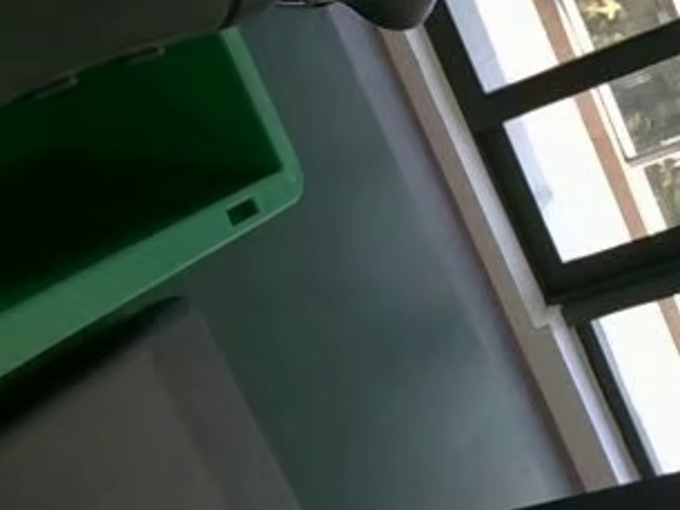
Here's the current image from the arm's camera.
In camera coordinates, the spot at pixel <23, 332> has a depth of 301 mm.
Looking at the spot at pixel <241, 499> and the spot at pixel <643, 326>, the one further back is the spot at pixel <643, 326>.
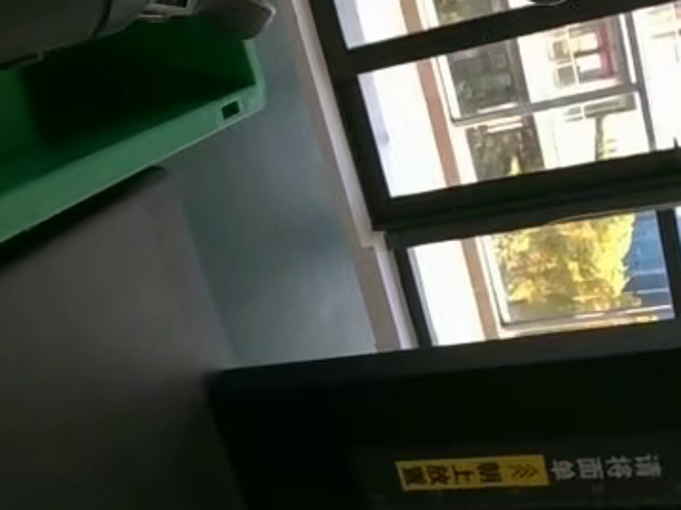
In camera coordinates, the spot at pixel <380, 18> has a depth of 3061 mm.
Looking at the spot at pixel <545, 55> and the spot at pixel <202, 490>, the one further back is the spot at pixel <545, 55>.
